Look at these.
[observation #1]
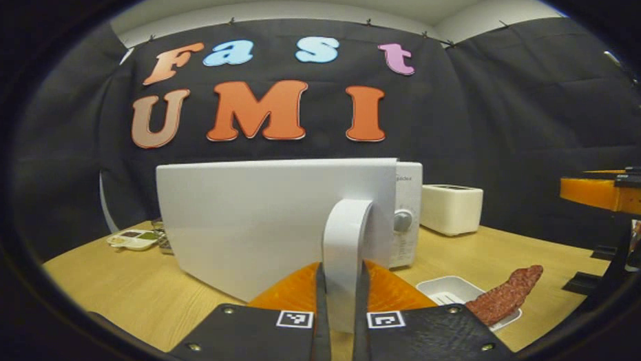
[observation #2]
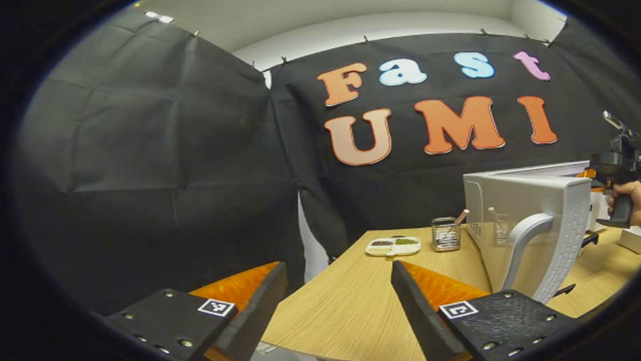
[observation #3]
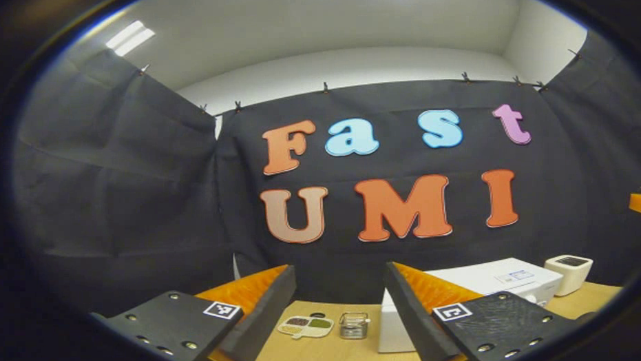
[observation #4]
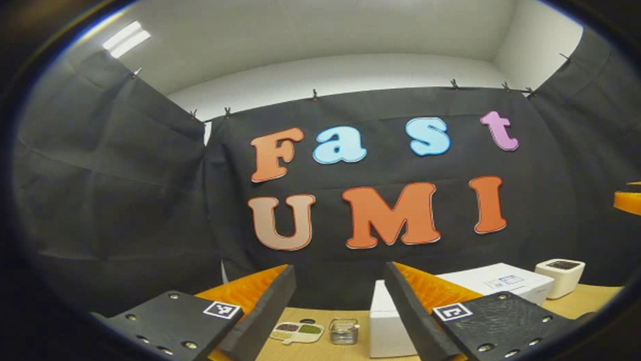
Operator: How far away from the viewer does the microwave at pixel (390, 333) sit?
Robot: Looks like 345 mm.
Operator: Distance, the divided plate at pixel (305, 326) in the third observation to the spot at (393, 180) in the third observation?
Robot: About 736 mm, straight-line.
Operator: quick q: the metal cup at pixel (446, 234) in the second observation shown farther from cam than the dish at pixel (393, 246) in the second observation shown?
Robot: No.
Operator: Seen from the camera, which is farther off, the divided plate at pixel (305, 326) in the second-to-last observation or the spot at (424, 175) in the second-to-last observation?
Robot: The farther one is the spot at (424, 175) in the second-to-last observation.
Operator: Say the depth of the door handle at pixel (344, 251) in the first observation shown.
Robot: 125 mm from the camera.
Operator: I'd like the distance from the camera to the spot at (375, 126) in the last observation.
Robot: It's about 1008 mm away.
